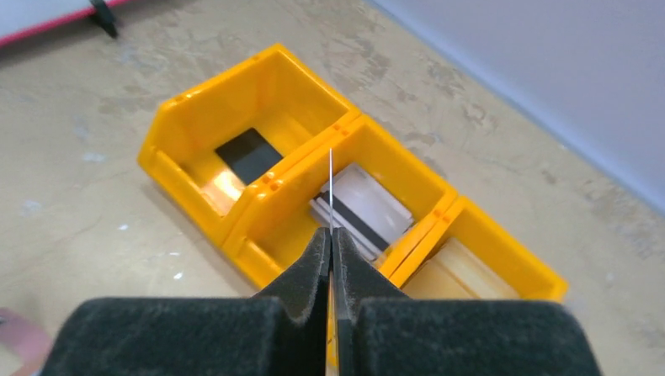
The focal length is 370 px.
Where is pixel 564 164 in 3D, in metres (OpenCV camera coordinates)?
(0.313, -0.032, 0.488)

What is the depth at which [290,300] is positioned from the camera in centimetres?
7.6

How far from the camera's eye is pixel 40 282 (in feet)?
0.994

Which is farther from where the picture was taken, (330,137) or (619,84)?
(619,84)

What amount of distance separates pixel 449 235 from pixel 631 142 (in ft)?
1.073

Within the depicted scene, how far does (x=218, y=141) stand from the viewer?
15.58 inches

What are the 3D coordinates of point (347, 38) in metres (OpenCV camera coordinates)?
(0.021, -0.216, 0.533)

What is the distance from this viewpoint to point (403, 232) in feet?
1.203

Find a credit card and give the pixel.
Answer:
[331,187]

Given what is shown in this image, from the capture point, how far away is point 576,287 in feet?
1.299

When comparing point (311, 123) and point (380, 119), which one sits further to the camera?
point (380, 119)

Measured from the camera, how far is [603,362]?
0.358 meters

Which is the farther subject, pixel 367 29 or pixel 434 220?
pixel 367 29

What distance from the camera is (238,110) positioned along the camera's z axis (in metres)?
0.389

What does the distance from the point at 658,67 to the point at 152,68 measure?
58.9 centimetres

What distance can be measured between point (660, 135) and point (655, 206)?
0.317 feet

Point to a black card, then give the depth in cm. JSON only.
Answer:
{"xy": [249, 153], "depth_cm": 40.0}

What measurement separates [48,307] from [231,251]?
6.07 inches

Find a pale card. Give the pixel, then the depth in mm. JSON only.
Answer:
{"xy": [459, 279], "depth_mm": 341}

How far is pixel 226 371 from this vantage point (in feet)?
0.098
